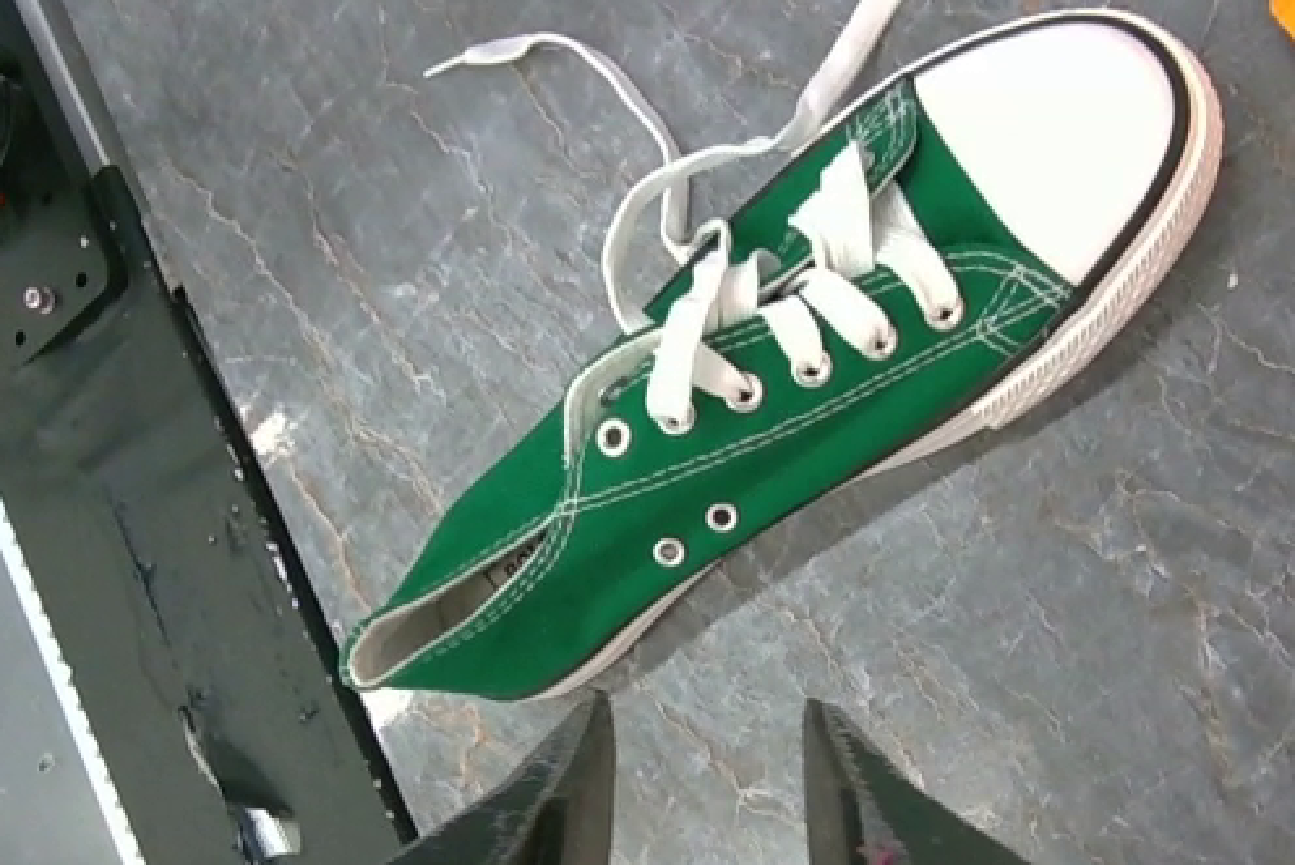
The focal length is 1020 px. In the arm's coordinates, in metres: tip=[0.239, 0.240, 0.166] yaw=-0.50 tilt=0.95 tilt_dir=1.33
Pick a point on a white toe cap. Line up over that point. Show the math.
White toe cap: pixel (1053, 116)
Where the gripper would land: (895, 677)
Error right in the picture ≈ 0.048 m
Error up in the picture ≈ 0.133 m
Picture right, in the arm's axes = (cos(yaw), sin(yaw)) = (cos(-0.50), sin(-0.50)) = (0.878, -0.479)
Picture up, in the arm's axes = (-sin(yaw), cos(yaw)) = (0.479, 0.878)
Move = error right * picture right + error up * picture up = 0.048 * (0.878, -0.479) + 0.133 * (0.479, 0.878) = (0.106, 0.094) m
New position = tip + move = (0.239, 0.240) + (0.106, 0.094) = (0.345, 0.334) m
Length of the move = sqrt(0.106^2 + 0.094^2) = 0.142 m
Lined up to begin with (within 0.02 m)? 0.142 >= 0.02, so no
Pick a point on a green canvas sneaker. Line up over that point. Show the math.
Green canvas sneaker: pixel (982, 218)
Where the gripper would land: (895, 677)
Error right in the picture ≈ 0.031 m
Error up in the picture ≈ 0.110 m
Picture right, in the arm's axes = (cos(yaw), sin(yaw)) = (cos(-0.50), sin(-0.50)) = (0.878, -0.479)
Picture up, in the arm's axes = (-sin(yaw), cos(yaw)) = (0.479, 0.878)
Move = error right * picture right + error up * picture up = 0.031 * (0.878, -0.479) + 0.110 * (0.479, 0.878) = (0.080, 0.082) m
New position = tip + move = (0.239, 0.240) + (0.080, 0.082) = (0.319, 0.322) m
Length of the move = sqrt(0.080^2 + 0.082^2) = 0.115 m
Lined up to begin with (within 0.02 m)? 0.115 >= 0.02, so no
